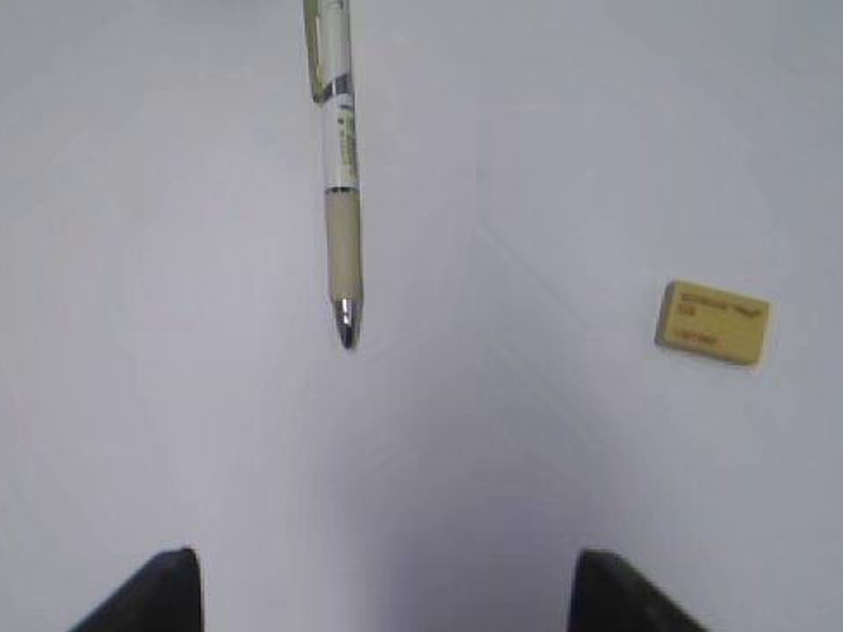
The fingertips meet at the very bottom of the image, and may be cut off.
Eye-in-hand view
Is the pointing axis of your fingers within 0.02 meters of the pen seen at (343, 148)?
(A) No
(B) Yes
A
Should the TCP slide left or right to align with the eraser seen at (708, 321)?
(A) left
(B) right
B
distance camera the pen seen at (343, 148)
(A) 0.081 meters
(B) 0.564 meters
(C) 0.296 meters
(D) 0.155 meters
C
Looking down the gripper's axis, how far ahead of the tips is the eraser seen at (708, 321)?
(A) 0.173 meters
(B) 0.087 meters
A
